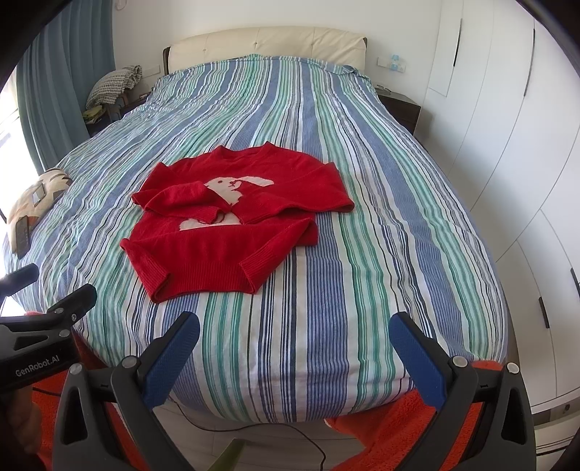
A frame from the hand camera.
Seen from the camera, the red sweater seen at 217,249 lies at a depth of 32 centimetres.
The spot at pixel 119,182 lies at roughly 47 centimetres from the camera.
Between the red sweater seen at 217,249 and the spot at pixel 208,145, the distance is 41 centimetres.
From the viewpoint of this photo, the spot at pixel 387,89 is 143 centimetres away.
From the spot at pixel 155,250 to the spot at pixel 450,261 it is 51 centimetres.
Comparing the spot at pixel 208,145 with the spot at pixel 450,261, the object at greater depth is the spot at pixel 208,145.
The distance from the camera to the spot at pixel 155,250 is 31 centimetres.
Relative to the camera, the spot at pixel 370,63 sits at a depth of 132 centimetres.
